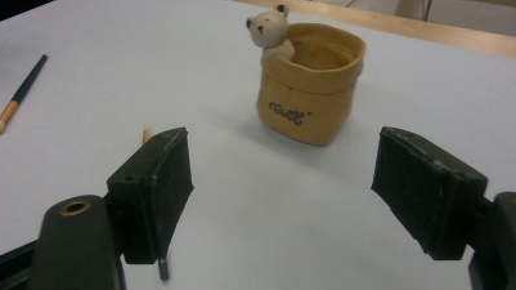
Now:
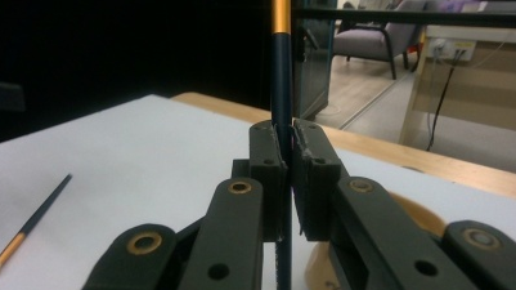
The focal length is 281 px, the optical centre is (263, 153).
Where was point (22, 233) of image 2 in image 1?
[15, 101]
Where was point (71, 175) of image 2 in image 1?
[46, 56]
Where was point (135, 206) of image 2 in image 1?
[112, 76]
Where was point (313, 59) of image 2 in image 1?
out of view
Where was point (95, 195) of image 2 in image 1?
[74, 70]
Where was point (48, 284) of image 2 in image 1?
[48, 133]
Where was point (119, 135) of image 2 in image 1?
[86, 19]
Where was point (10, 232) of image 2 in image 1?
[5, 102]
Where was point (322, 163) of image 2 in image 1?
on the gripper
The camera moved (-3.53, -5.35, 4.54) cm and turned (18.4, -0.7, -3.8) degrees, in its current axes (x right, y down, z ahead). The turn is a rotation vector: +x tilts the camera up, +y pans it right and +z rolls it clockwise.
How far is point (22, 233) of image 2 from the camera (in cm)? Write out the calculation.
Same point in image 1: (15, 101)
Lens distortion: small
With the camera's turn undone = (15, 101) rotated by (-18.4, 0.7, 3.8) degrees = (26, 176)
Shift in y = 176 - 233 = -57 px
Pixels from centre = 176 - 153 = 23 px
Depth = (focal length * move down - pixels from centre * move ahead) / shift = (281 * (-5.35) - 23 * 4.54) / (-57) = (-1503.35 - 104.42) / (-57) = -1607.77 / (-57) = 28.2 cm
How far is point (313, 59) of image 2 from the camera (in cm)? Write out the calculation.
Same point in image 1: out of view, so can't triangulate
Depth by eye: about 180.3 cm
